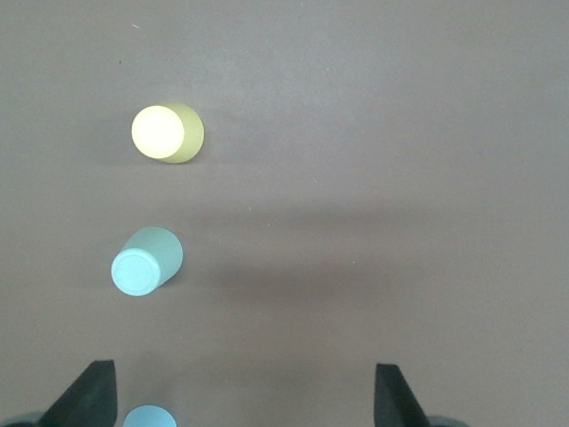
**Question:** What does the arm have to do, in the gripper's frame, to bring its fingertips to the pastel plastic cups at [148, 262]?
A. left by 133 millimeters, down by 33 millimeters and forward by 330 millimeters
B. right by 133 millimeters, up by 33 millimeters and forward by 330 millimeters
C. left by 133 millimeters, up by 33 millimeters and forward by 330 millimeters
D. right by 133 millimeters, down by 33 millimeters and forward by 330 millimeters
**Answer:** A. left by 133 millimeters, down by 33 millimeters and forward by 330 millimeters

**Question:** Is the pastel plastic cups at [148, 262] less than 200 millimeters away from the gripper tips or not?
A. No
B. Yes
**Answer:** A. No

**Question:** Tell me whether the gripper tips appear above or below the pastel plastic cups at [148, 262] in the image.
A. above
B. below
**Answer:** B. below

